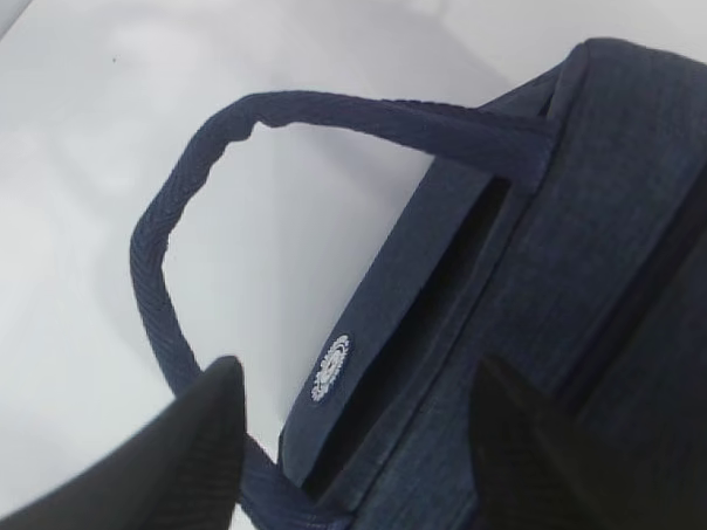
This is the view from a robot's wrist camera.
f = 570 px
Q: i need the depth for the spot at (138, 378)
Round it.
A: Approximately 13 in.
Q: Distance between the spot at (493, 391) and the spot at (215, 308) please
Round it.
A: Best guess: 10 in.
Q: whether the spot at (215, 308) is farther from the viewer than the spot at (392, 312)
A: Yes.
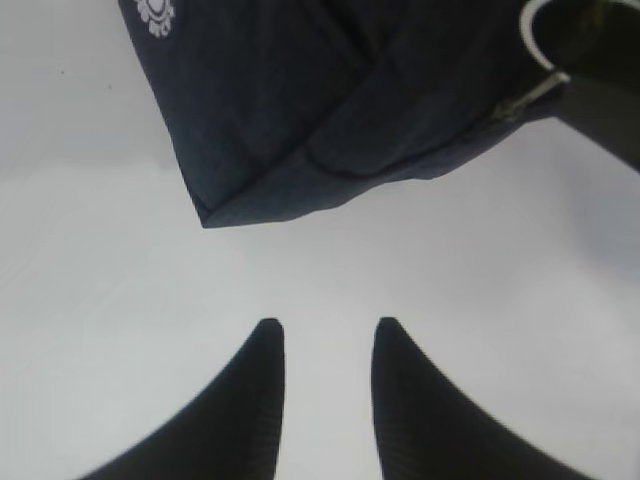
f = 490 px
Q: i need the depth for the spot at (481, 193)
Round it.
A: Approximately 10 in.
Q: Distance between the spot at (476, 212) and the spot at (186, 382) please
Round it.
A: Best guess: 6 in.
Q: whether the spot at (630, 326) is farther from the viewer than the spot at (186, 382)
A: Yes.
